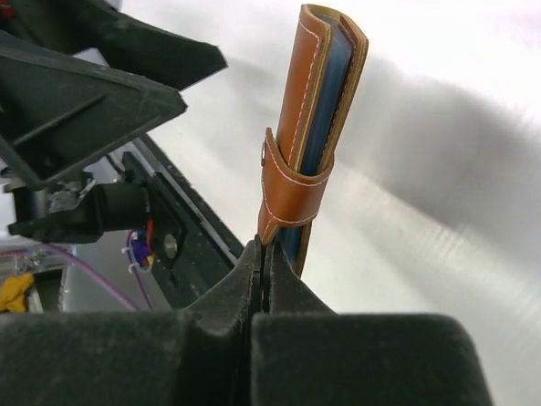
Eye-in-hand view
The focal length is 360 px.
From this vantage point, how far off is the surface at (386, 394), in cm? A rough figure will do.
Roughly 3 centimeters
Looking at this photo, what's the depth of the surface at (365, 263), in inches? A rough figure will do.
Roughly 10 inches
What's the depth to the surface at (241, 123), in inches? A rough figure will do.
Roughly 13 inches
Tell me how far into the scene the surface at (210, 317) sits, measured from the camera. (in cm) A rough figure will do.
Roughly 7 centimeters
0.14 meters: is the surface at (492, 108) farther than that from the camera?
Yep
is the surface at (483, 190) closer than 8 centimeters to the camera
Nope
